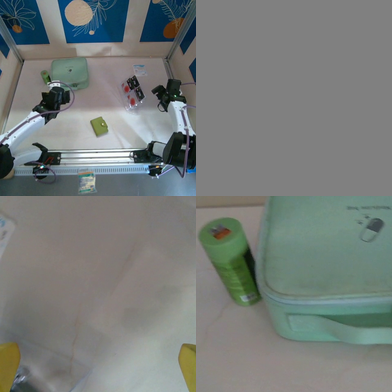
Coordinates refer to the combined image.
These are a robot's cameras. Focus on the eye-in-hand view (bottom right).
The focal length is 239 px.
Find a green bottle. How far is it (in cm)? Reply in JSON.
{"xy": [229, 260], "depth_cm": 26.5}
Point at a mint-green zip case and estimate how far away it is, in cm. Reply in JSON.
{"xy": [377, 260], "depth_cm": 24.0}
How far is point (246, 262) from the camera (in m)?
0.28
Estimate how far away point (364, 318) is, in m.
0.24
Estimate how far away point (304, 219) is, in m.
0.28
